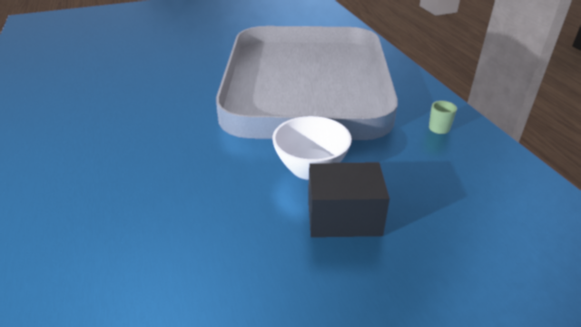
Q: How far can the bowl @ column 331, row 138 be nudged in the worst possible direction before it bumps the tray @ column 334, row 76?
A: Roughly 1.7cm.
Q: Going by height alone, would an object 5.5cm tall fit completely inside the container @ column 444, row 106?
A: Nope.
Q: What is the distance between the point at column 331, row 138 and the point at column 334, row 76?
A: Roughly 22.5cm.
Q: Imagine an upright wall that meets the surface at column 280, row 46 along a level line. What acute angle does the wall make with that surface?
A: Roughly 89 degrees.
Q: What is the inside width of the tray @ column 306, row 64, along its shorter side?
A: Roughly 25.9cm.
